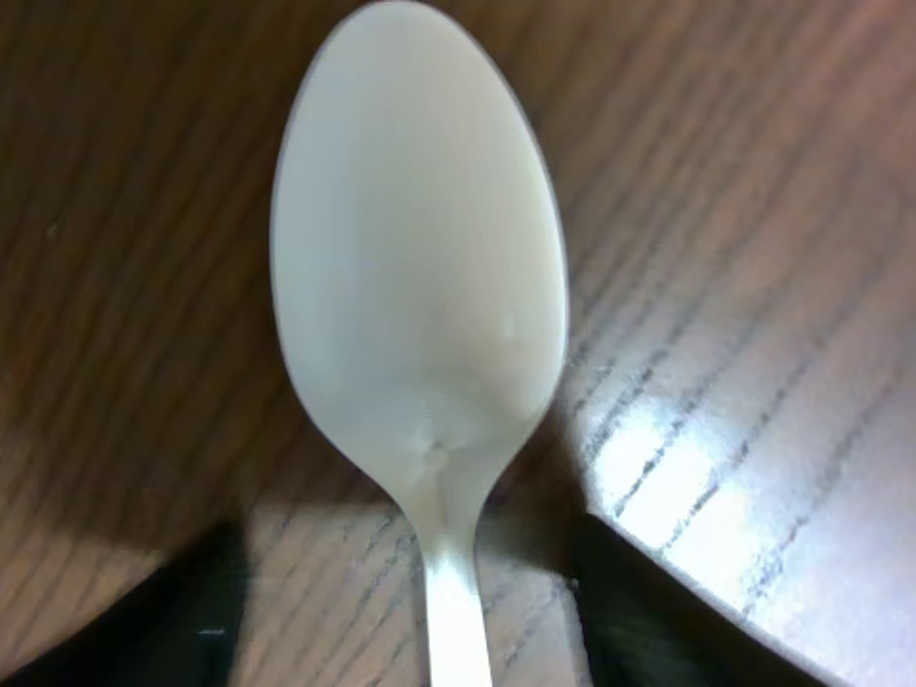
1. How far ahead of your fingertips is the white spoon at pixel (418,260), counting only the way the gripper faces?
0.6 cm.
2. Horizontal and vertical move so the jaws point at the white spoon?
Right: 0.3 cm / up: 4.7 cm.
